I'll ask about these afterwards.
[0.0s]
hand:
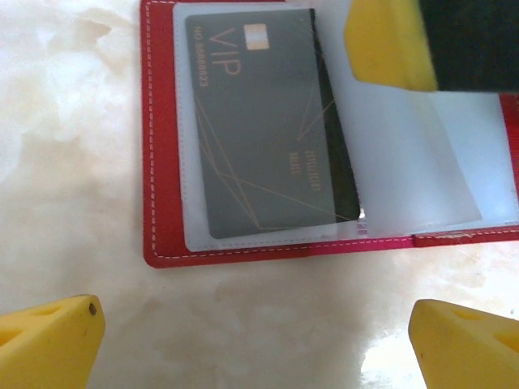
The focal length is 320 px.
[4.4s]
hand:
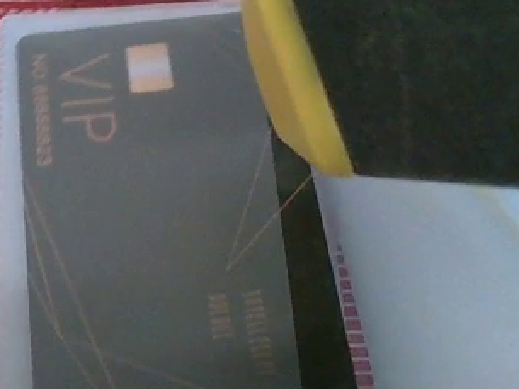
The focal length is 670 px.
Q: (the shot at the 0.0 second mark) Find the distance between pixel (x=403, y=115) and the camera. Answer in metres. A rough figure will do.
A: 0.12
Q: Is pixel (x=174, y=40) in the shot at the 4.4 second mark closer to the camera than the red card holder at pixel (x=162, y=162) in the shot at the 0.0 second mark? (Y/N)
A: N.
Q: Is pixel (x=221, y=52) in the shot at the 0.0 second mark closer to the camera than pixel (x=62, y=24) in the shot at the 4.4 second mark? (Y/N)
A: Y.
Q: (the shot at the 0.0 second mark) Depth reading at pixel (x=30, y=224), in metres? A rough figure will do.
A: 0.11
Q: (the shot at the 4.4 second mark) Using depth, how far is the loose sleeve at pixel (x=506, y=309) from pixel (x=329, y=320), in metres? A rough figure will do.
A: 0.03
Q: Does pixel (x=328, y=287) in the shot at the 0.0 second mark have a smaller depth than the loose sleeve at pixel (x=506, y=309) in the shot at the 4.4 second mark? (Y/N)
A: N.
